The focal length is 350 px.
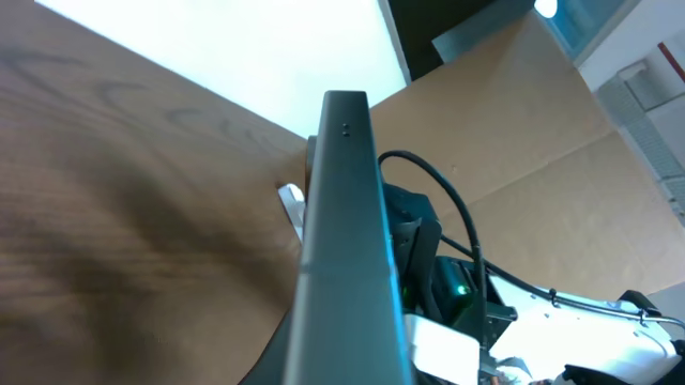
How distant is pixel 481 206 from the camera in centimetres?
98.5

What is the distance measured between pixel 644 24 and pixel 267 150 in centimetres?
221.3

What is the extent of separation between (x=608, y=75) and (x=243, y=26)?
2956mm

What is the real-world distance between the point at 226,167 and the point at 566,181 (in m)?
0.854

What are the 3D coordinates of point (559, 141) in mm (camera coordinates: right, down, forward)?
(572, -137, 926)

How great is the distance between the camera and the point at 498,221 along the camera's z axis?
3.172ft

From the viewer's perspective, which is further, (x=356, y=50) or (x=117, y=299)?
(x=356, y=50)

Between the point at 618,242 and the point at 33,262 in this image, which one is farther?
the point at 618,242

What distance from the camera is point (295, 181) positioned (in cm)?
86.9

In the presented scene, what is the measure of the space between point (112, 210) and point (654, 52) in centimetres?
317.6

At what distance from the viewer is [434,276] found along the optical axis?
0.302m

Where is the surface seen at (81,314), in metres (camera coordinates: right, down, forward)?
(-0.209, 0.097, 0.273)

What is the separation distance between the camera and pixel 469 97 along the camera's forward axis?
1013 millimetres

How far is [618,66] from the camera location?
242.9 cm

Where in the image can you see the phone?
[348,235]

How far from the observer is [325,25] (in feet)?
2.176

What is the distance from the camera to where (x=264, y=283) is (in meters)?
0.525

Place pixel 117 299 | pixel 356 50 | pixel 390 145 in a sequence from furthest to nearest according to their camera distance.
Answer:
pixel 390 145 → pixel 356 50 → pixel 117 299
